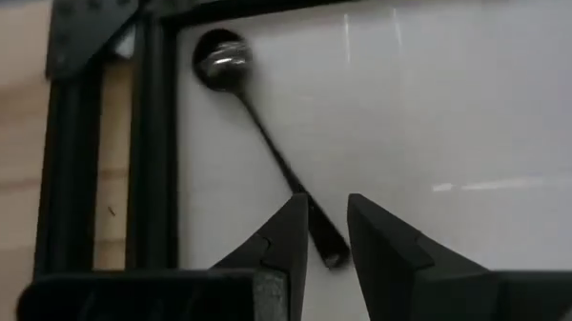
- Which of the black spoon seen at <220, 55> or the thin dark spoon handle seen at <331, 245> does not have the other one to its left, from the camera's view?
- The black spoon.
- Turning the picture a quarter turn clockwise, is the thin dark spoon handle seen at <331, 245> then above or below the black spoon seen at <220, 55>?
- Below.
